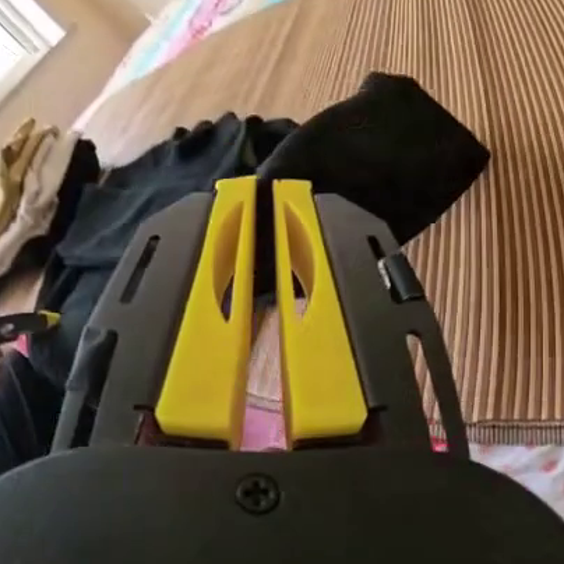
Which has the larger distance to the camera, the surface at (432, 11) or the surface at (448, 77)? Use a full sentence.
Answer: Seen from the camera, of the surface at (432, 11) and the surface at (448, 77) the further one is the surface at (432, 11).
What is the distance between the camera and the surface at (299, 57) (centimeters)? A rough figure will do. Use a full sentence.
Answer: The camera is separated from the surface at (299, 57) by 69 centimeters.
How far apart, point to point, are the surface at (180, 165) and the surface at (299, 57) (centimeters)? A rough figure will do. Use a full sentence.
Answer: The surface at (299, 57) lies at a distance from the surface at (180, 165) of about 32 centimeters.
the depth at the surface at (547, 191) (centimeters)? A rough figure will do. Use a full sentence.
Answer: Relative to the camera, the surface at (547, 191) sits at a depth of 32 centimeters.
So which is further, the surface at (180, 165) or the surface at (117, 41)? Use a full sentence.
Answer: As for the surface at (180, 165) and the surface at (117, 41), the farther away is the surface at (117, 41).
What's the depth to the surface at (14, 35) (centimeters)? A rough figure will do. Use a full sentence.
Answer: The surface at (14, 35) appears at a camera distance of 160 centimeters.
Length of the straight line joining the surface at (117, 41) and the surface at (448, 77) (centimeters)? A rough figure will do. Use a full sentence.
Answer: The straight-line distance between the surface at (117, 41) and the surface at (448, 77) is 219 centimeters.
